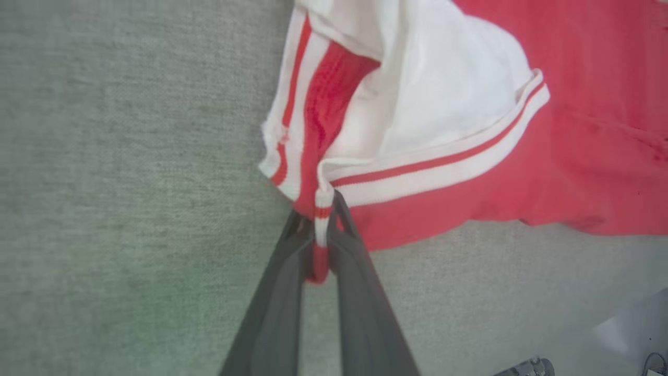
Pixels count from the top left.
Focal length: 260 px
What's the depth of pixel (558,180) in this frame? A rough figure will do.
Answer: About 16 centimetres.
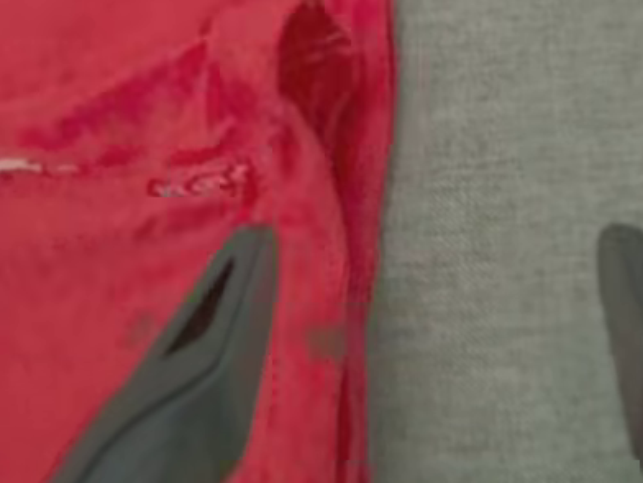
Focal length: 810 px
What's the depth of pixel (36,454) in this frame? A rough figure will do.
Answer: About 16 centimetres.
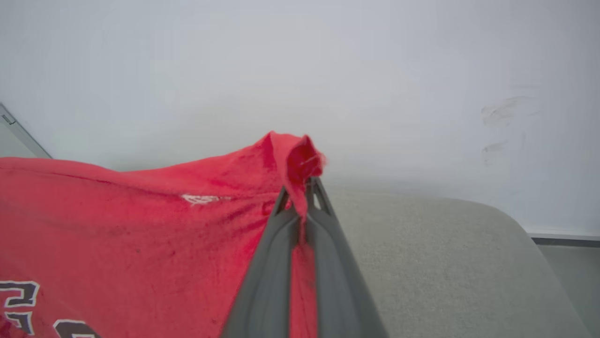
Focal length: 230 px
What's the depth of pixel (250,58) in this frame? A rough figure will do.
Answer: About 48 centimetres.
